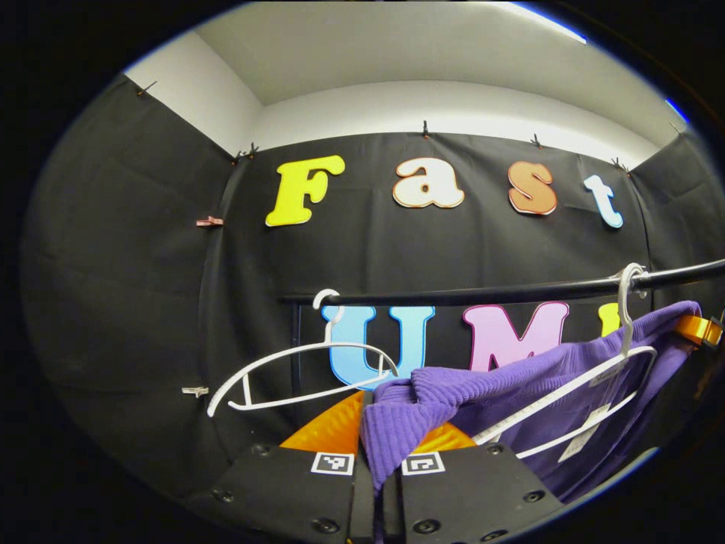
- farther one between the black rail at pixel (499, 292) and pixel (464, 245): pixel (464, 245)
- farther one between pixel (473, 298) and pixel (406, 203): pixel (406, 203)
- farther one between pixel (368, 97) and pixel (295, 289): pixel (368, 97)
